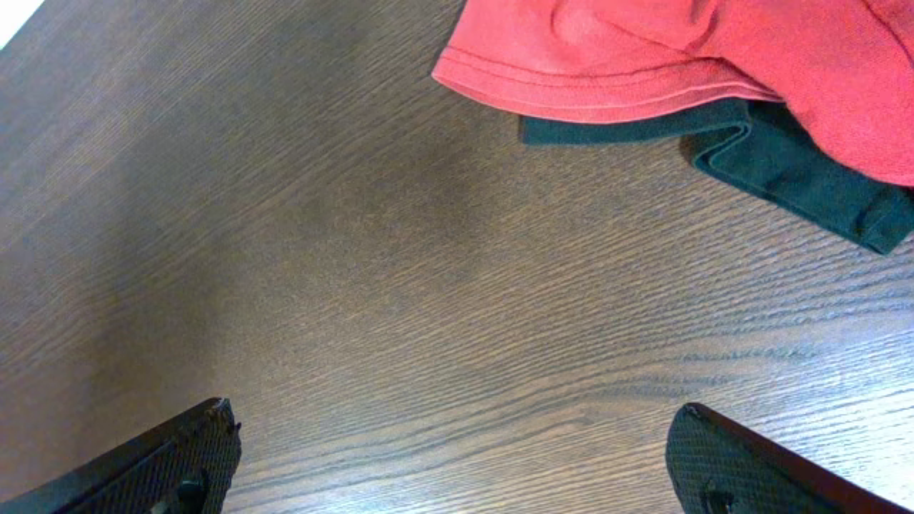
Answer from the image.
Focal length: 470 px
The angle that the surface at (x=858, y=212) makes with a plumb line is 79°.
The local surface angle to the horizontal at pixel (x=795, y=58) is 5°.
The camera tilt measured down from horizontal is 68°.
